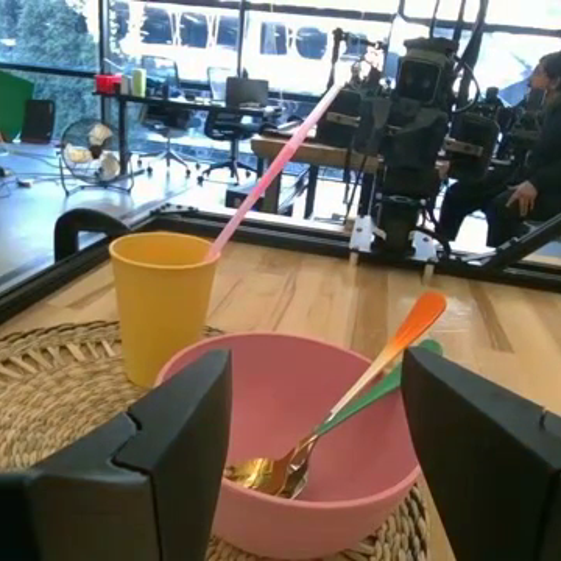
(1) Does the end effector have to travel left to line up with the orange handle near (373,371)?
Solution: No
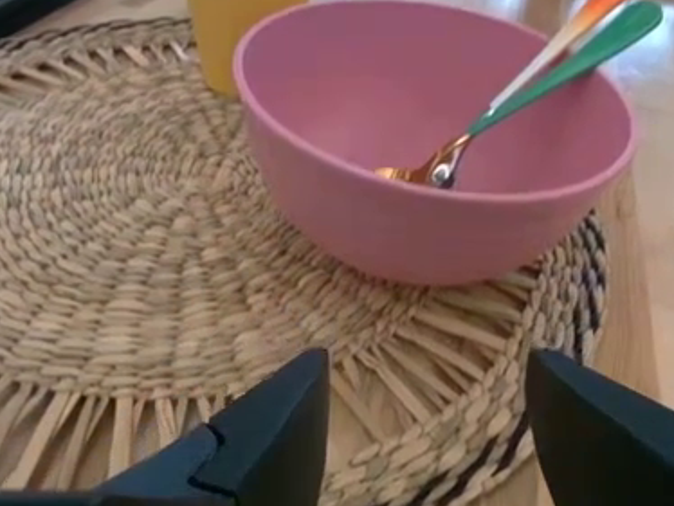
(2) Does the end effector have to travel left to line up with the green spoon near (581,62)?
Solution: No
